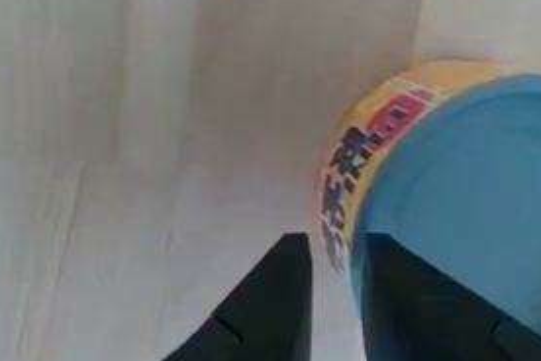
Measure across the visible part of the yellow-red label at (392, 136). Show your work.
Physical span ≈ 4.5 cm
Opposite edges: (319, 225), (456, 61)
Apparent span = √((456 - 319)² + (225 - 61)²) = 214 px
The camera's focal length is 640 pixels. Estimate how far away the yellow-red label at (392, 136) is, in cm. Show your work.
Depth = focal length · physical span / apparent span = 640 · 4.5 / 214 = 13.5 cm
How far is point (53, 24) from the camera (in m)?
0.126
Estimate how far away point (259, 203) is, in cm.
14.1
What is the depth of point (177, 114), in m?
0.134
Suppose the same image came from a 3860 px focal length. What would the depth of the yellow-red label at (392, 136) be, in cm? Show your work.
Depth = focal length · physical span / apparent span = 3860 · 4.5 / 214 = 81.2 cm
